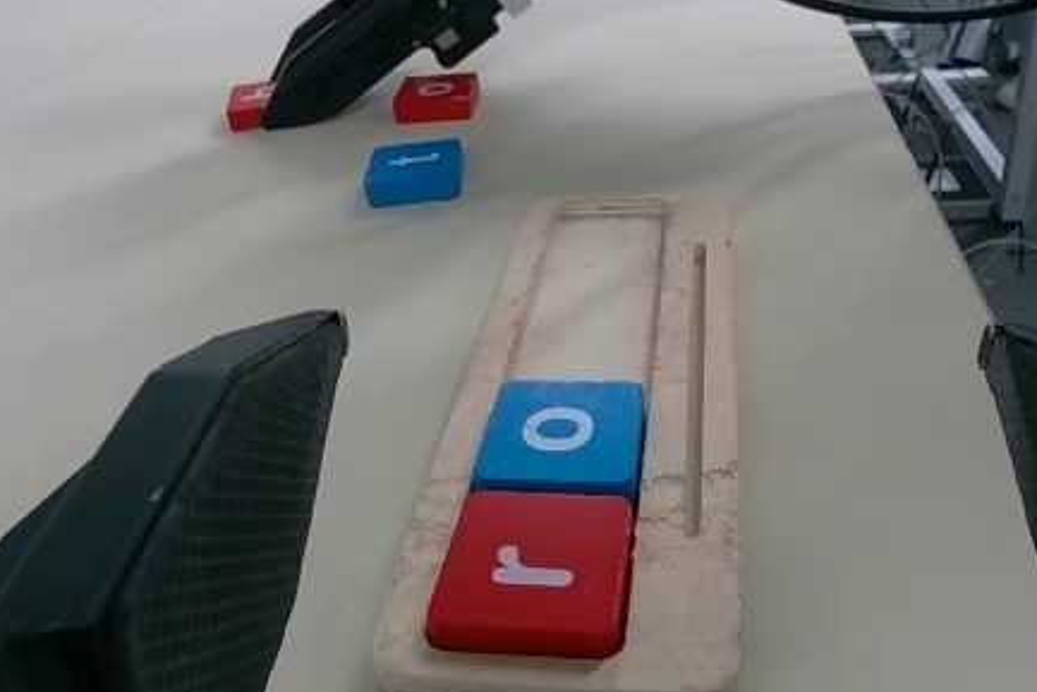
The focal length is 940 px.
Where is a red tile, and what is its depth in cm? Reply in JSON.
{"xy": [537, 563], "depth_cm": 15.2}
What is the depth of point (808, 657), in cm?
14.6
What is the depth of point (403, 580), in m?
0.157
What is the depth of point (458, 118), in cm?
34.7
